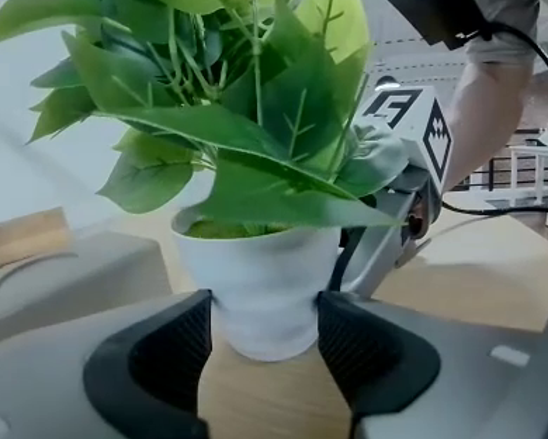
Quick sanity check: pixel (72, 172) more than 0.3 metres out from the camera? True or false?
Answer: true
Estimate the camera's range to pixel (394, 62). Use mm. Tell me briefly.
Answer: Pixel (394, 62) sits 3392 millimetres from the camera.
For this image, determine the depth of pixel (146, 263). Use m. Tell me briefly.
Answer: Seen from the camera, pixel (146, 263) lies at a depth of 0.167 metres.
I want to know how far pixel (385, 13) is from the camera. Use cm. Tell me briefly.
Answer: Pixel (385, 13) appears at a camera distance of 201.7 centimetres.
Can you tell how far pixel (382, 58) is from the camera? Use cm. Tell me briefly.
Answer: Pixel (382, 58) has a depth from the camera of 345.5 centimetres.
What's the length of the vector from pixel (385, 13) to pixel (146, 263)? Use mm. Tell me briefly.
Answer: The direct distance between pixel (385, 13) and pixel (146, 263) works out to 3890 millimetres.
